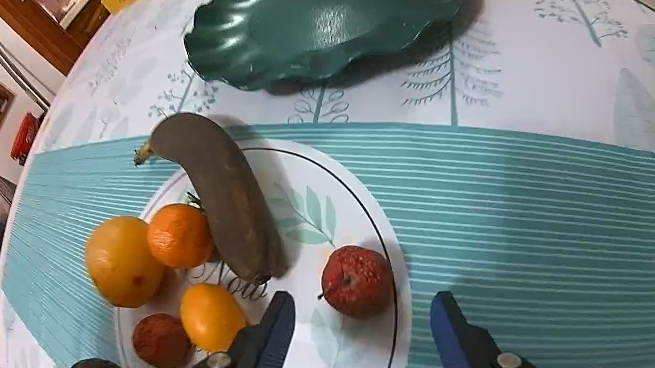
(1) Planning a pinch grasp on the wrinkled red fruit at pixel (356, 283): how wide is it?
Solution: Roughly 0.029 meters.
